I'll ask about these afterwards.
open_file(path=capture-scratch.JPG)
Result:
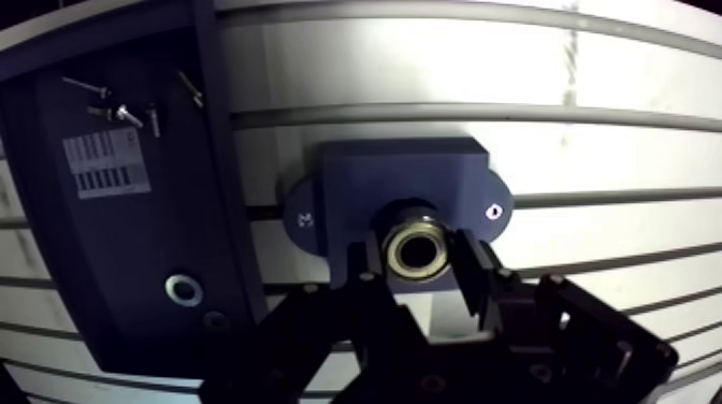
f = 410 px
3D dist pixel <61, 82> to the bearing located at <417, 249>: 0.20 m.
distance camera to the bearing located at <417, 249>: 0.18 m.
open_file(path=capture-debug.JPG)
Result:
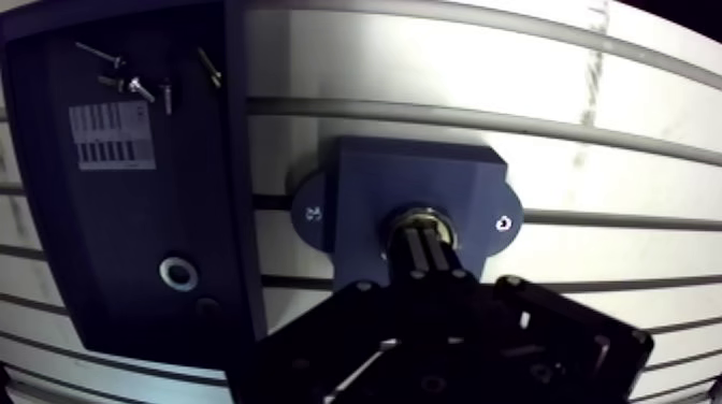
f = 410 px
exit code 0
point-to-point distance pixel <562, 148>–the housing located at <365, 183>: 0.11 m.
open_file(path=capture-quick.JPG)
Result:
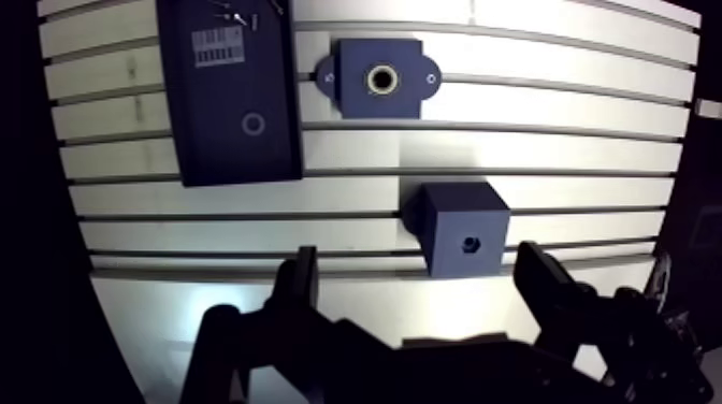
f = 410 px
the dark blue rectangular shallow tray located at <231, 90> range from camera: 0.38 m.
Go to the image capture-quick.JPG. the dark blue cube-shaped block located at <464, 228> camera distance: 0.38 m.
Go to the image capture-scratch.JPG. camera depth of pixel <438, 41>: 0.18 m.
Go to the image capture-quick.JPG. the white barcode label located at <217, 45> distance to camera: 0.36 m.
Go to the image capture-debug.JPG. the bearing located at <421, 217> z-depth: 0.18 m.
